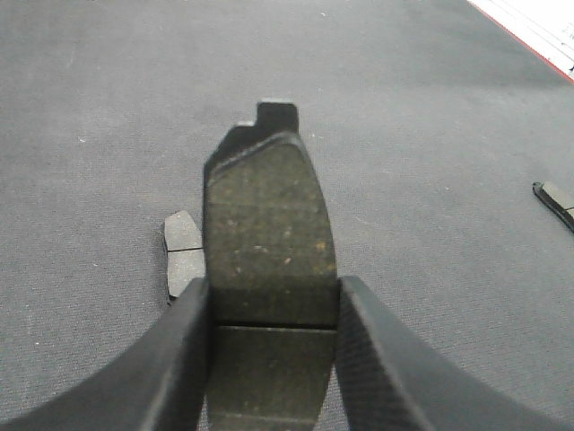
In this photo, of pixel (105, 184) and pixel (399, 67), the more distant one is pixel (399, 67).
When pixel (370, 43) and pixel (39, 389) are compared by distance to the camera, the closer is pixel (39, 389).
In camera coordinates, pixel (316, 30) has a depth of 32.9 inches.
Of pixel (75, 364) and pixel (137, 180), the more remote from the camera is pixel (137, 180).
